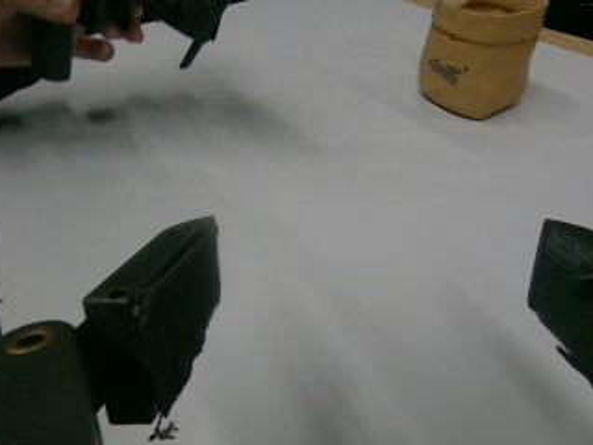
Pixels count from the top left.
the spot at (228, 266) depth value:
22.3 cm.
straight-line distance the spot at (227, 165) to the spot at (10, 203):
14.6 cm.
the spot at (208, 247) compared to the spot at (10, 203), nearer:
The spot at (208, 247).
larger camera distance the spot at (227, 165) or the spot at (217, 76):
The spot at (217, 76).
